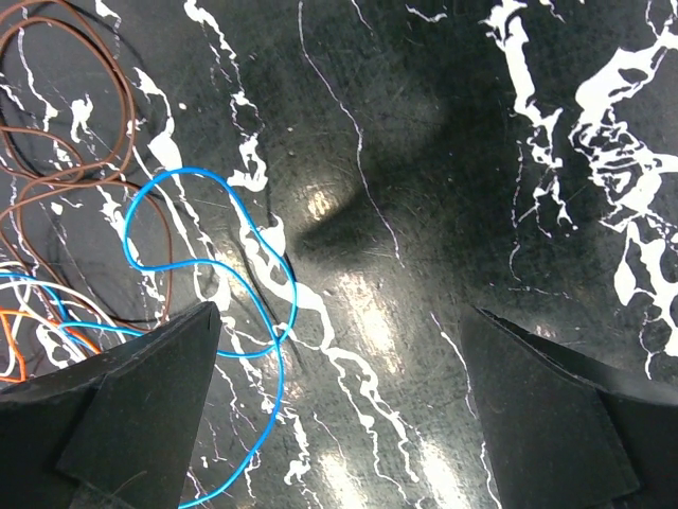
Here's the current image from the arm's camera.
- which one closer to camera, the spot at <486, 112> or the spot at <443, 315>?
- The spot at <486, 112>
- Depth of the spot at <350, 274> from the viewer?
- 178 mm
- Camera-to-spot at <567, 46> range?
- 130 mm
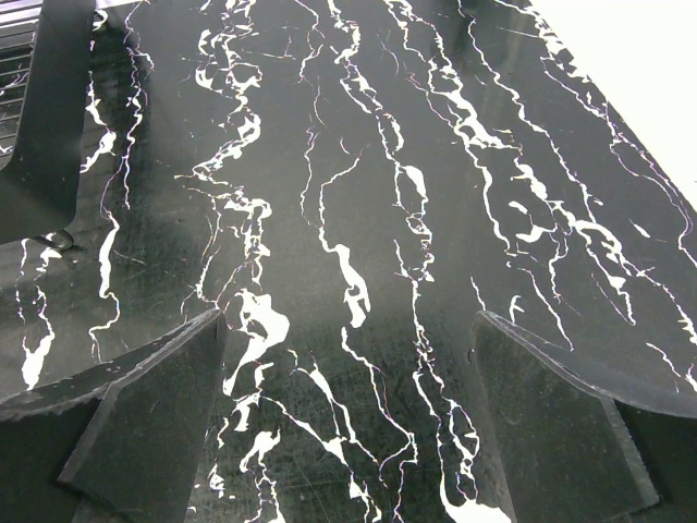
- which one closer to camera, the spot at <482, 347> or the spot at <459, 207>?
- The spot at <482, 347>
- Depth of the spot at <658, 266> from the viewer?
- 233 mm
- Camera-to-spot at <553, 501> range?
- 91 mm
